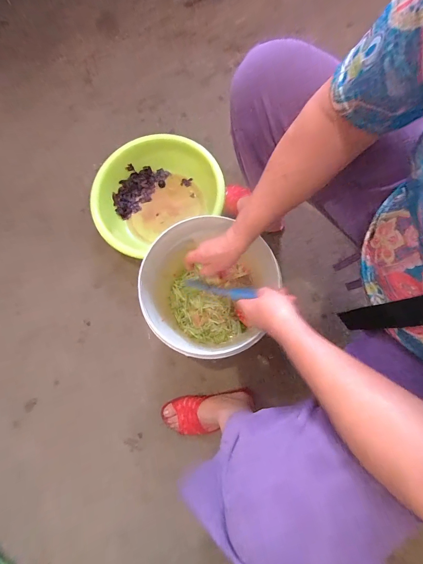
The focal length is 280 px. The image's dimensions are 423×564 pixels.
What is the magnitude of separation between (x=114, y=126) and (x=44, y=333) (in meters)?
0.704

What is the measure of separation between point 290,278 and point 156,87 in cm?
77.6

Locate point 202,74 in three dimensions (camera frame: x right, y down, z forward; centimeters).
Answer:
(-2.8, -67.1, 89.5)

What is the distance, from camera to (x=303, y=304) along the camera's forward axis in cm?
72.3

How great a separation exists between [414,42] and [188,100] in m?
0.826

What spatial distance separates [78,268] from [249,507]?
0.714m

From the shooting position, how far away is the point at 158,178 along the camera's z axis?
0.820m

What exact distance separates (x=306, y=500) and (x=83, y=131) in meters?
1.079

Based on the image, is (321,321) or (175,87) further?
(175,87)

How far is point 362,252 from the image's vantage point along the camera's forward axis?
15.43 inches

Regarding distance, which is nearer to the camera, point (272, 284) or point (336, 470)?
point (336, 470)

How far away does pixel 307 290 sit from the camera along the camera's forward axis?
28.85 inches

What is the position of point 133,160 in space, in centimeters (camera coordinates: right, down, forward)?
(-21.7, -33.9, 76.8)

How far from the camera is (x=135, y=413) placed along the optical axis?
70.5 cm

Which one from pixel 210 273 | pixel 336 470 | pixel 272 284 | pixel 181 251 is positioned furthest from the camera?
pixel 181 251

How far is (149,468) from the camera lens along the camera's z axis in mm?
663

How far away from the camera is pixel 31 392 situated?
742 mm

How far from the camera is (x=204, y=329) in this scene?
2.252 ft

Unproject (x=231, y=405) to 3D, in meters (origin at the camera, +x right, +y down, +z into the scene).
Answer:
(0.044, 0.265, 0.598)

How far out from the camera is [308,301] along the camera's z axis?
72.4 cm

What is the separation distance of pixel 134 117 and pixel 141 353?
30.98 inches

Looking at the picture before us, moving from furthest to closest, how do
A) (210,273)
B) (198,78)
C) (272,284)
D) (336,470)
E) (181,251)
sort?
(198,78) → (181,251) → (272,284) → (210,273) → (336,470)

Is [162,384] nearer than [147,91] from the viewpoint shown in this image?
Yes
